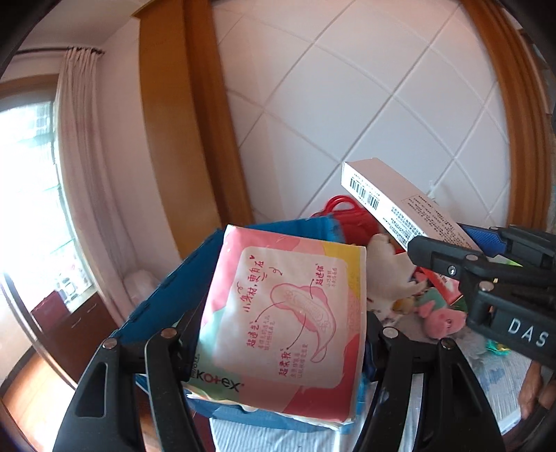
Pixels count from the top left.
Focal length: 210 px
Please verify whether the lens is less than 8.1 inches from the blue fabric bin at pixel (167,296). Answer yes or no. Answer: no
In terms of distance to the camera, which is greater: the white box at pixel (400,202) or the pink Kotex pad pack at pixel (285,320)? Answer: the white box
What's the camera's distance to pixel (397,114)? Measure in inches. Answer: 28.1 inches
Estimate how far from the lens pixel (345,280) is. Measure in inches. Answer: 3.3 inches
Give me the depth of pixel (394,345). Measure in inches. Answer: 2.5 inches
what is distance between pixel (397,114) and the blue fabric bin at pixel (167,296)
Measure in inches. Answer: 41.7 inches
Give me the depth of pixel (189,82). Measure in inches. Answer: 26.5 inches
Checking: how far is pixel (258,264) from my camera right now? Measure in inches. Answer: 3.4 inches
